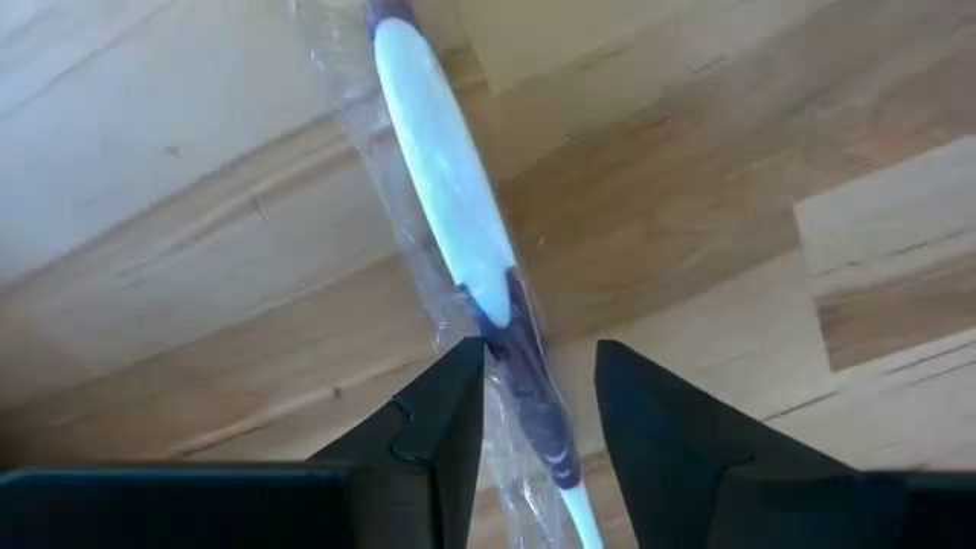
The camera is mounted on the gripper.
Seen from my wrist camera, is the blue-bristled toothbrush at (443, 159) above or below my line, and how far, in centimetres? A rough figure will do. 4 cm up
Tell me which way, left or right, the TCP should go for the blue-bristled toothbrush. Left
